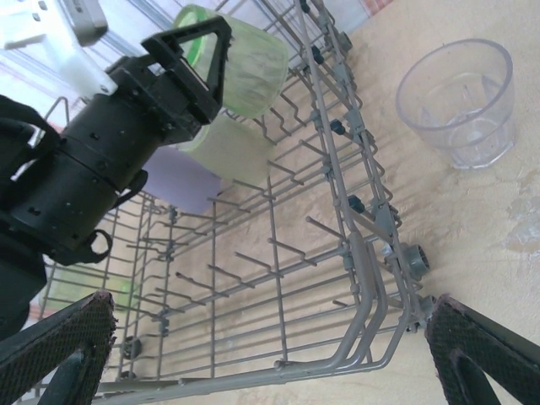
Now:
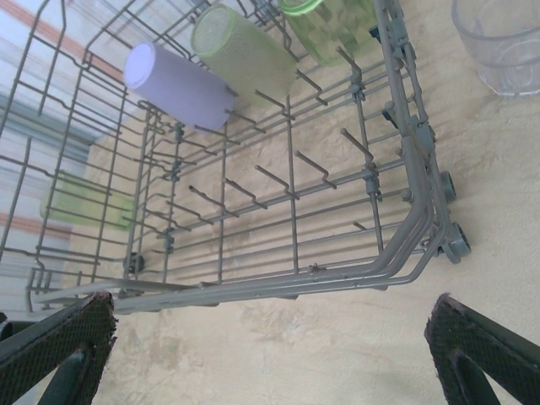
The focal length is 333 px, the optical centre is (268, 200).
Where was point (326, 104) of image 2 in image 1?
[302, 184]
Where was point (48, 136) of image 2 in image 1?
hidden
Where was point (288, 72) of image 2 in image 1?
[266, 155]
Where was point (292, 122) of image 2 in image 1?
[274, 201]
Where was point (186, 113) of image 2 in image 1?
[176, 200]
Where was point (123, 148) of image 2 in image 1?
[121, 231]
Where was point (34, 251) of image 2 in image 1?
hidden
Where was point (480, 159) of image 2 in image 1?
[448, 230]
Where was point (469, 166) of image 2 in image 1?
[439, 237]
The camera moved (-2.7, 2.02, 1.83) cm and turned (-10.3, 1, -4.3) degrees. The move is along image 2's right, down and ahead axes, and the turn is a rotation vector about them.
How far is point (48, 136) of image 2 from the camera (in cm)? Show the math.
In image 1: hidden, so can't triangulate
Estimated depth ≈ 85.5 cm
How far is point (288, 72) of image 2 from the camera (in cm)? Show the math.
In image 1: (266, 155)
Lens distortion: small
Corrected for the turn = (266, 155) rotated by (10.3, -1, 4.3) degrees = (266, 92)
Parallax in x = 266 - 288 = -22 px
Pixels from centre = 266 - 268 = -2 px
Depth = (focal length × move right - pixels from centre × move ahead) / parallax = (333 × (-2.7) - (-2) × 1.83) / (-22) = (-899.1 - (-3.66)) / (-22) = -895.44 / (-22) = 40.7 cm
